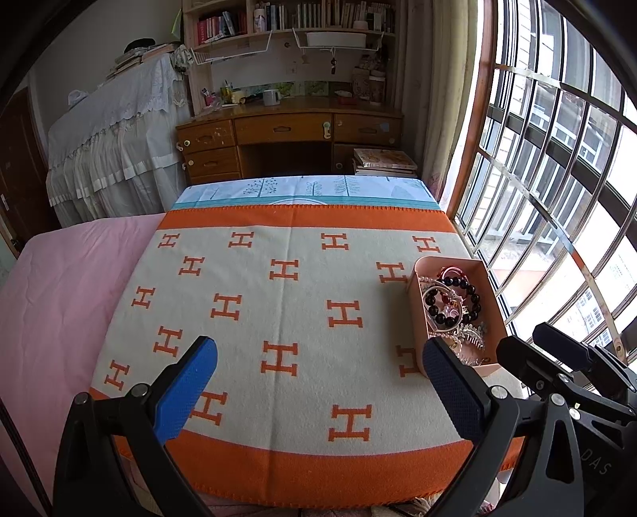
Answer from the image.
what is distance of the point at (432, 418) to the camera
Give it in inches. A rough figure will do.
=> 9
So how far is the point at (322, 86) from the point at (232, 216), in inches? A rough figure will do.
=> 53
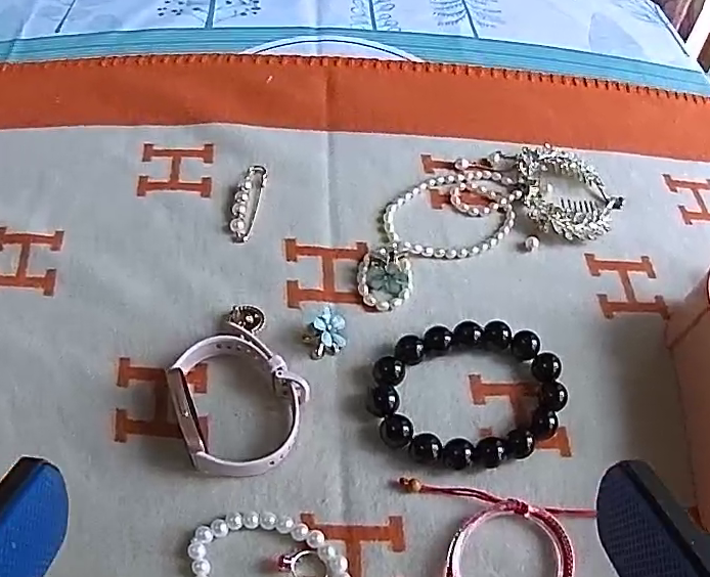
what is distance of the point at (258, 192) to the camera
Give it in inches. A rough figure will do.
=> 14
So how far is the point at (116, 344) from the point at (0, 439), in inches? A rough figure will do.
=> 3
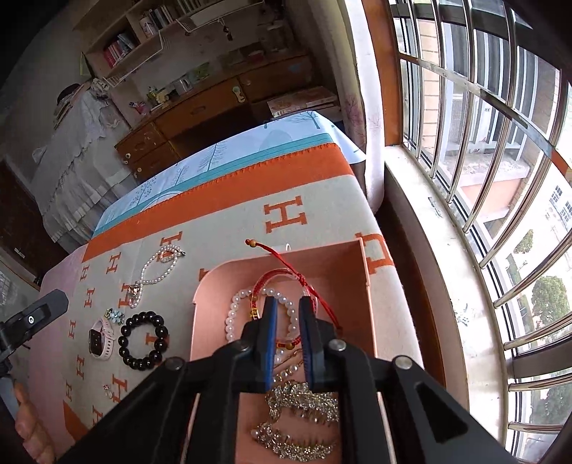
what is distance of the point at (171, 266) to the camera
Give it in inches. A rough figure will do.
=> 10
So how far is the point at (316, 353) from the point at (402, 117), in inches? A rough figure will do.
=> 35
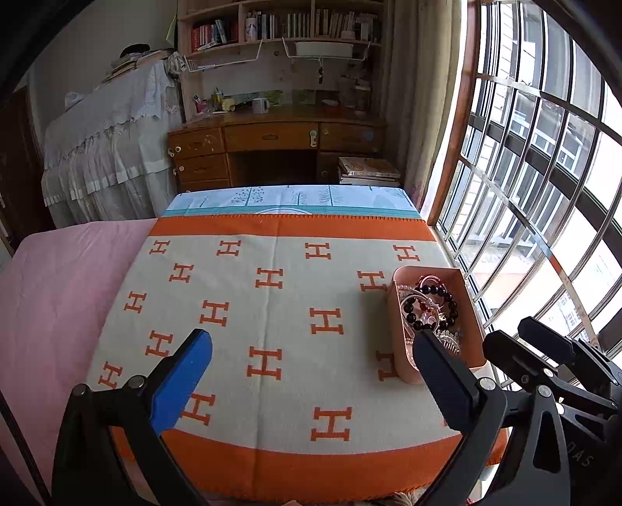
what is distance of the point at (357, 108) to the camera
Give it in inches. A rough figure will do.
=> 45
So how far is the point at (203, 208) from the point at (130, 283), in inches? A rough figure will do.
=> 10
